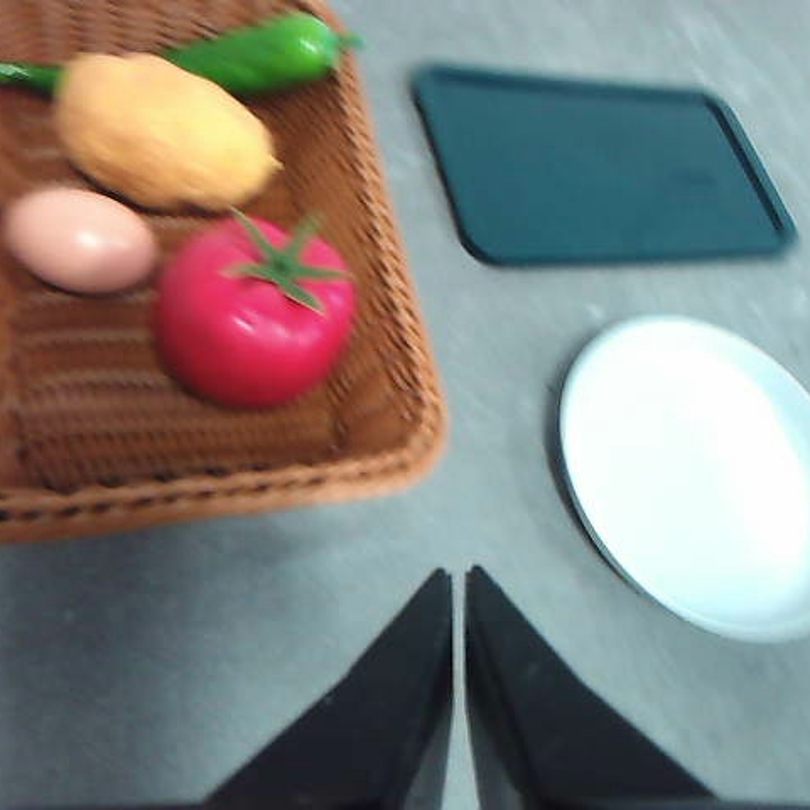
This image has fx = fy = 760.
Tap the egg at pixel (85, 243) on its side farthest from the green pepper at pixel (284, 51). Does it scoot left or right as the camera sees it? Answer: right
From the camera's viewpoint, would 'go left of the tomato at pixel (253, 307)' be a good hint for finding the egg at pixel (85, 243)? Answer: yes
